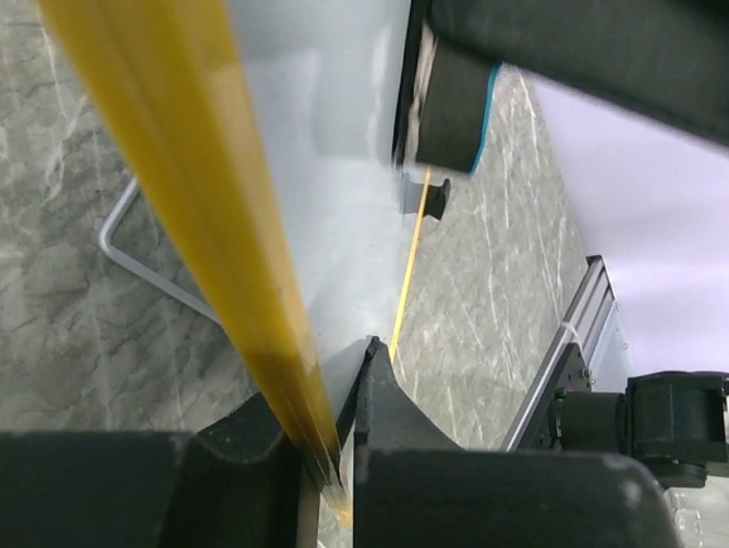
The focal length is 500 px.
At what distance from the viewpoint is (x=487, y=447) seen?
1.283 feet

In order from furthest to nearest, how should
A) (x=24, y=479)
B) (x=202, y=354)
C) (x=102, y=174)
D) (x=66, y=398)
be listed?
(x=202, y=354) → (x=102, y=174) → (x=66, y=398) → (x=24, y=479)

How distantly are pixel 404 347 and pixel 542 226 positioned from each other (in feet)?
0.959

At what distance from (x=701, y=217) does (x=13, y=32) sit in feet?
2.216

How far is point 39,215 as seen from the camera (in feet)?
0.580

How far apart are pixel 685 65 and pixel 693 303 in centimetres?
66.9

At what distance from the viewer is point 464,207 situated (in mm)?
415

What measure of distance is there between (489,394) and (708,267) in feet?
1.322

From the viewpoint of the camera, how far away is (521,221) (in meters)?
0.500

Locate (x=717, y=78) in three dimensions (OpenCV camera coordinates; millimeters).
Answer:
(67, -37, 94)

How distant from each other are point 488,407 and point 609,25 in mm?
348

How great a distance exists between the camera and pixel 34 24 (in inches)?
7.29

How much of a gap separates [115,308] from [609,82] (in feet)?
0.595

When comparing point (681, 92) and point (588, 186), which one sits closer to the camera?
point (681, 92)

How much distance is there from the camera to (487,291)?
1.397 feet

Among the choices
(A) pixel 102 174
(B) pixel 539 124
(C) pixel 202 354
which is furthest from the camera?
(B) pixel 539 124

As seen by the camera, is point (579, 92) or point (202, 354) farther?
point (202, 354)

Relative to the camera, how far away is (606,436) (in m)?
0.430

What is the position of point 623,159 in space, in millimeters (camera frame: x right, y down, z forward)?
(319, -140, 609)

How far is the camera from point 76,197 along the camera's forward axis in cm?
18.7

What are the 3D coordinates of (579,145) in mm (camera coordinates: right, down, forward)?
(271, -161, 625)

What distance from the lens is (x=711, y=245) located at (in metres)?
0.601

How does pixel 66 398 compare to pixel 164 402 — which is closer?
pixel 66 398
